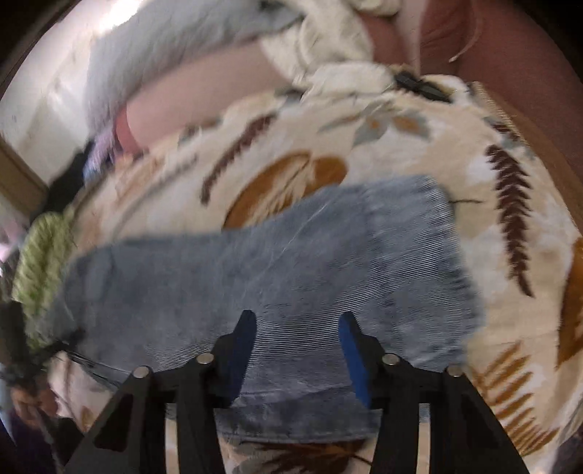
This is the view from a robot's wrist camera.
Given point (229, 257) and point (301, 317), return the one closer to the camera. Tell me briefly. In the comparison between point (229, 257) and point (301, 317), the closer to the camera is point (301, 317).
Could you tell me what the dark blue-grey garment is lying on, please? It is lying on the leaf-patterned fabric.
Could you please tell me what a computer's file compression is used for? Making files smaller
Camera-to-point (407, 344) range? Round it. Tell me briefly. The camera sees point (407, 344) at a depth of 0.14 m.
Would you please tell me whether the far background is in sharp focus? No, the far background looks blurry.
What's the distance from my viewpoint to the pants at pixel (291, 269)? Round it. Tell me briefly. Measured from the camera, the pants at pixel (291, 269) is 0.18 m away.
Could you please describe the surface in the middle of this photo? It is a soft surface covered in cream fabric with a brown and grey leaf pattern.
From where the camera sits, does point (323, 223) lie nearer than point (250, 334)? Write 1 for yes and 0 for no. 0
